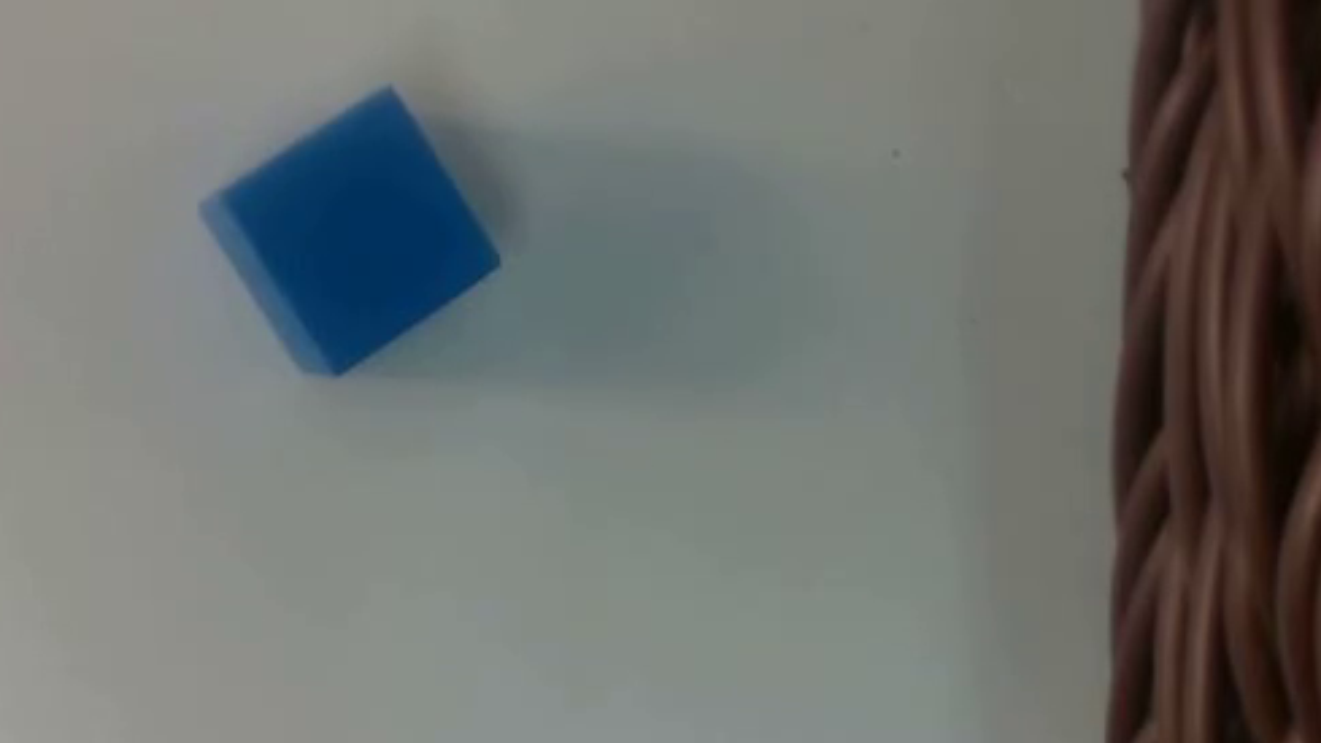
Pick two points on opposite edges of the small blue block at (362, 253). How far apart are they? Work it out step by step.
True size ≈ 3.1 cm
Edges: (292, 143), (410, 327)
Size in pixels = √((410 - 292)² + (327 - 143)²) = 219 px
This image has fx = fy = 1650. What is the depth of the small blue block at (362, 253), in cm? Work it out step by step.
Distance = focal length × true size / size in pixels = 1650 × 3.1 / 219 = 23.4 cm
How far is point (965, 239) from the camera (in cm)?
30.5
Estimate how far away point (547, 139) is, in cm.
27.5
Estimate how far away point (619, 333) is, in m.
0.283
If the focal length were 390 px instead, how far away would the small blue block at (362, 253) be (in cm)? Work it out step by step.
Distance = focal length × true size / size in pixels = 390 × 3.1 / 219 = 5.5 cm
